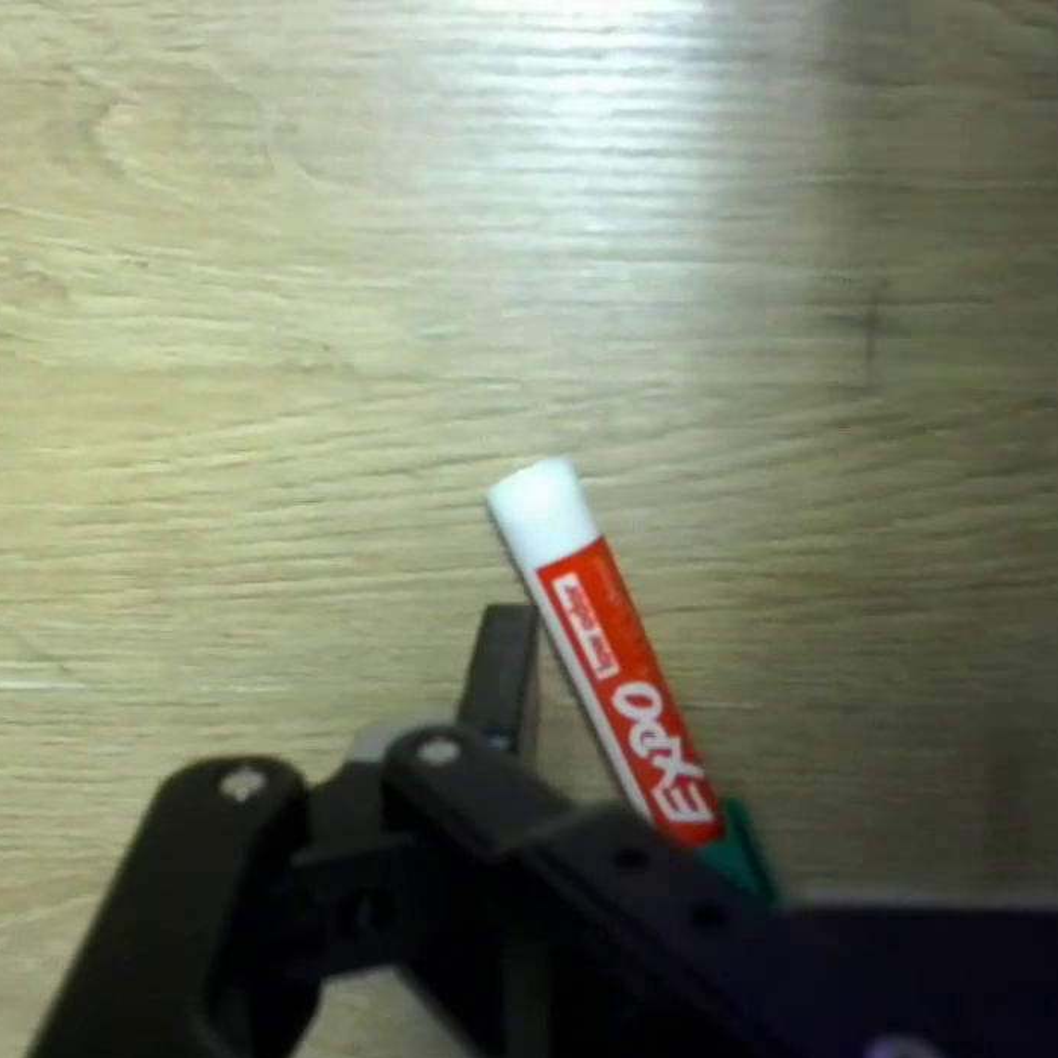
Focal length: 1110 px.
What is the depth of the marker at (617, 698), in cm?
23.2
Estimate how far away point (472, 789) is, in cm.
10.9
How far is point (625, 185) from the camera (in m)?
0.218
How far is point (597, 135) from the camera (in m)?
0.216
